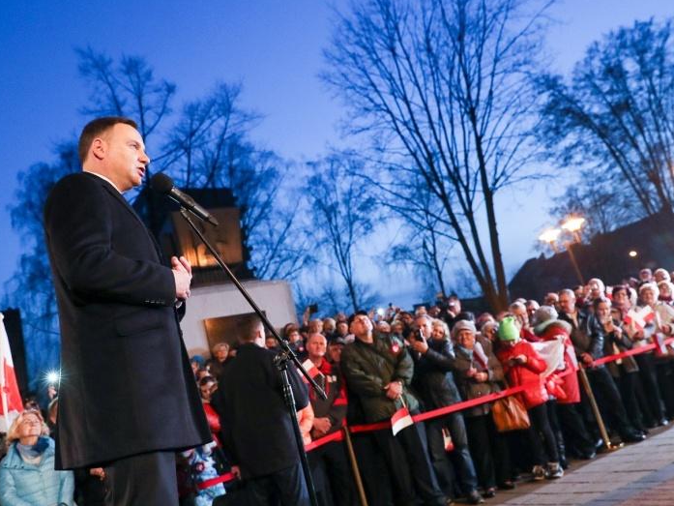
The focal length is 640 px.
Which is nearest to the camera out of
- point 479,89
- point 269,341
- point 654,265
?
point 269,341

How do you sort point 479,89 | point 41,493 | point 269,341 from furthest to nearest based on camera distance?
point 479,89 → point 269,341 → point 41,493

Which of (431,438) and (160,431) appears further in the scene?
(431,438)

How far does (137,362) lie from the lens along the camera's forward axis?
2.38m

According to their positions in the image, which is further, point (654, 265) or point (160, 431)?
point (654, 265)

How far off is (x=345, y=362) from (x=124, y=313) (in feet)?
19.0

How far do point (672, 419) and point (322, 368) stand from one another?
21.1 feet

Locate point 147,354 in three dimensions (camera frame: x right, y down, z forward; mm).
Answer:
(-714, 383, 2414)

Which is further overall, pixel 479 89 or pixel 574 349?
pixel 479 89

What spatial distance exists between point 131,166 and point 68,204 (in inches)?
14.8

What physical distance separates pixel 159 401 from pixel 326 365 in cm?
593

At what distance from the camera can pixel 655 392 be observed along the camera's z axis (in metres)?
10.3

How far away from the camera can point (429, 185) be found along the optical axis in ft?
69.9

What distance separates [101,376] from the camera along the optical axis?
235cm

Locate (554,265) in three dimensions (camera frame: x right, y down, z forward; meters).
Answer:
(21.79, 1.26, 63.95)

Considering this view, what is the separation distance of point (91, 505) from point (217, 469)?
1560 mm

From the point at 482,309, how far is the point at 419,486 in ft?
120

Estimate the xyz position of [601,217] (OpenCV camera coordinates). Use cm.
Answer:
(1778, -240, 4284)

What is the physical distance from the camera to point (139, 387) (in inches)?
92.8

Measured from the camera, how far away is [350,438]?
8040 mm

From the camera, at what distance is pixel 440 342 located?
8478 millimetres

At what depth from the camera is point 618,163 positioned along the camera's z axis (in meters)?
26.8

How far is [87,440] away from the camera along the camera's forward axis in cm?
230
